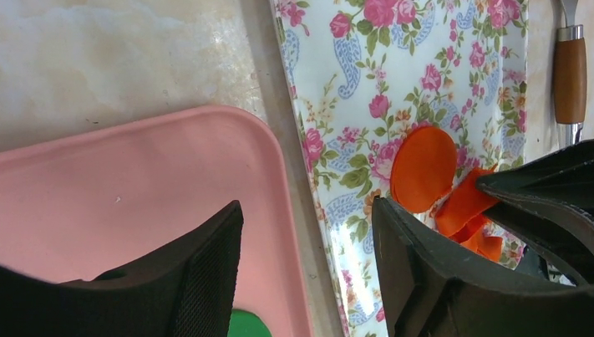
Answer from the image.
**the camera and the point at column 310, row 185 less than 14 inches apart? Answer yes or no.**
Yes

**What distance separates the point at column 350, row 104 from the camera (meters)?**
0.208 meters

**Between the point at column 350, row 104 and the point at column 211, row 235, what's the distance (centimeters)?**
13.0 centimeters

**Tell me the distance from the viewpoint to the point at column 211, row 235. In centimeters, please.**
10.5 centimeters

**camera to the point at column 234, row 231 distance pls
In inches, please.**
4.8 inches

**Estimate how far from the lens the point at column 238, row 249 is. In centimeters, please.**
12.8 centimeters

